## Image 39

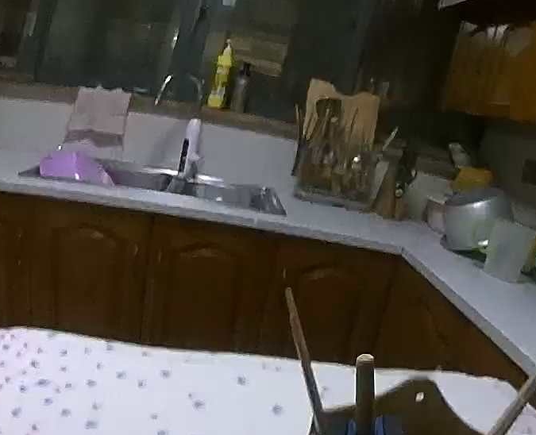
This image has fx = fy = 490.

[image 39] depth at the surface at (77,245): 1.30 metres
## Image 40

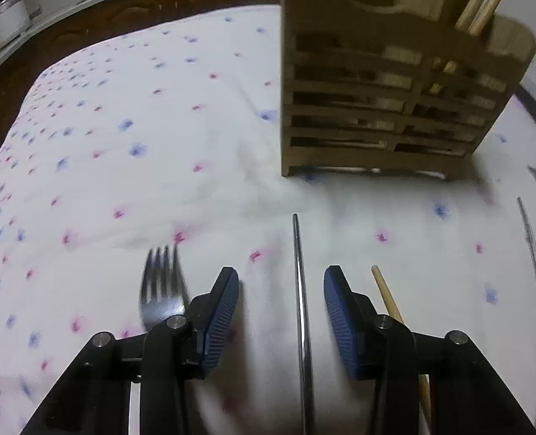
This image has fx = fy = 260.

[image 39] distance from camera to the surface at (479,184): 1.70 metres
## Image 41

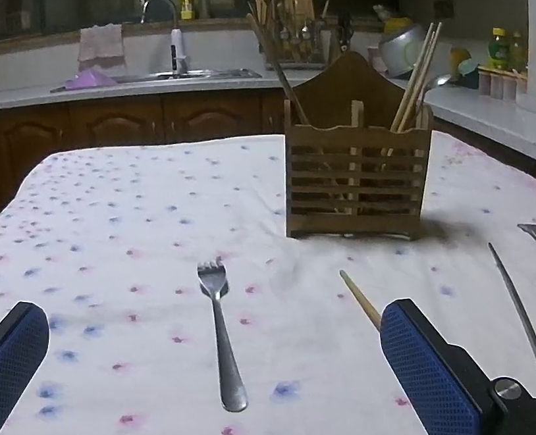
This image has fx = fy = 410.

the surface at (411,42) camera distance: 1.37 metres
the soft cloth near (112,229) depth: 0.42 metres
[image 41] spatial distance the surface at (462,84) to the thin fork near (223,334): 1.44 metres
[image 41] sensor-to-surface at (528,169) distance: 0.63 metres
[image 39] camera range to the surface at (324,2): 1.90 metres
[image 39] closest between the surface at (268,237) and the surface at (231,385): the surface at (231,385)
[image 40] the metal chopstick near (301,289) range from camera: 0.13 metres
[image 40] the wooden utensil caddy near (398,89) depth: 0.11 metres
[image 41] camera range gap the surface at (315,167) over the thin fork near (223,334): 0.11 metres
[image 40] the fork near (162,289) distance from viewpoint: 0.13 metres
